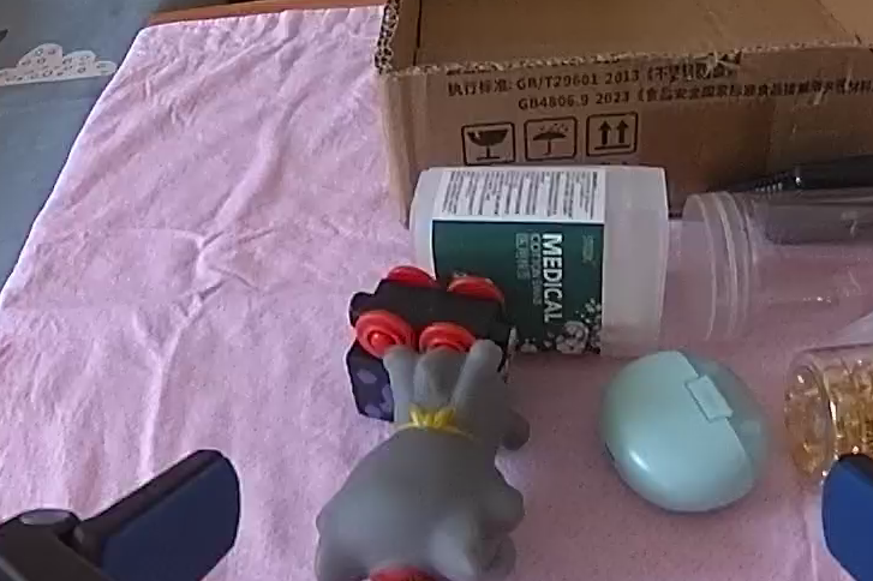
Next: the gray toy animal at (425, 511) or the cardboard box at (579, 61), which is closer to the camera?
gray toy animal
the pill bottle at (573, 246) how wide
(in inches) Digits only.
3.2
I'd like to know the distance between the pill bottle at (573, 246) and the cardboard box at (579, 61). (in inches) Digits only.
3.2
Next: the pink cloth at (213, 225) or the pill bottle at (573, 246), which is closer to the camera?
pill bottle
